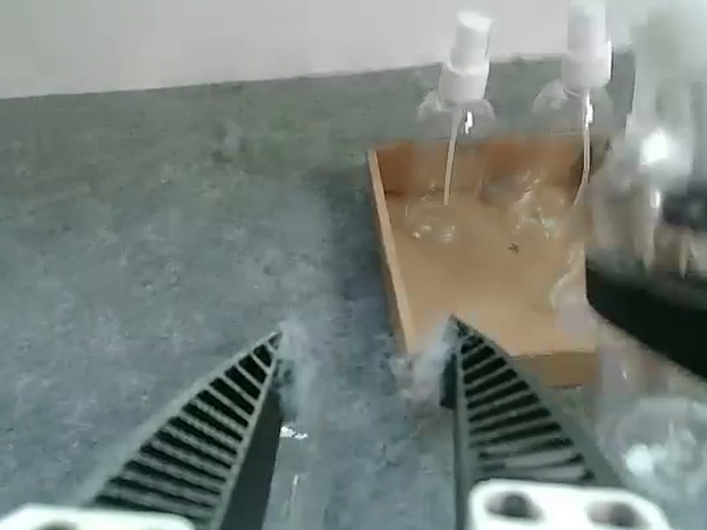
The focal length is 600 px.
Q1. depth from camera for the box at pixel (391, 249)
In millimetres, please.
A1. The distance from the camera to the box at pixel (391, 249) is 303 mm.

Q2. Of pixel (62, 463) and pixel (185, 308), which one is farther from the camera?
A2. Of pixel (185, 308) and pixel (62, 463), the more distant from the viewpoint is pixel (185, 308).

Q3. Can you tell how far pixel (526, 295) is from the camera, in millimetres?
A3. As far as I can tell, pixel (526, 295) is 326 mm from the camera.

